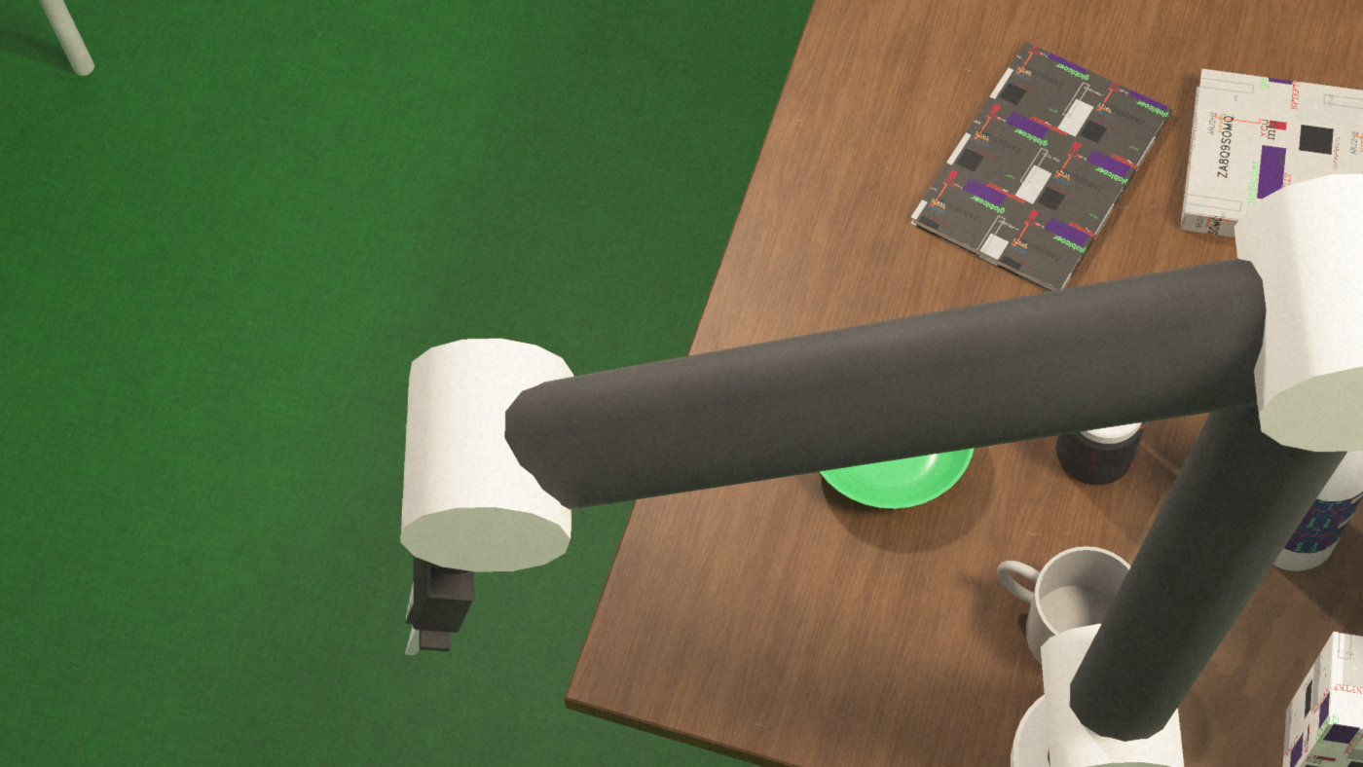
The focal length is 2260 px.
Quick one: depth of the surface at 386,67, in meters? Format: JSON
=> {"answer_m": 3.1}
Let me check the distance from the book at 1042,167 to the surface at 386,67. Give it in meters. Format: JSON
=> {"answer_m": 1.2}
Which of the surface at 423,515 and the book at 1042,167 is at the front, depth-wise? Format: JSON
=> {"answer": "surface at 423,515"}
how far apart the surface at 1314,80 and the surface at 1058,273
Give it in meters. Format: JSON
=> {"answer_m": 0.3}
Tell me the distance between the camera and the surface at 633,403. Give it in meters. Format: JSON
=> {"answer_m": 1.3}
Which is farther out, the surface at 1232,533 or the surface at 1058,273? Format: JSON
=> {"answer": "surface at 1058,273"}
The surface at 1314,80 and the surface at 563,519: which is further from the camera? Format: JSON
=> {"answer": "surface at 1314,80"}
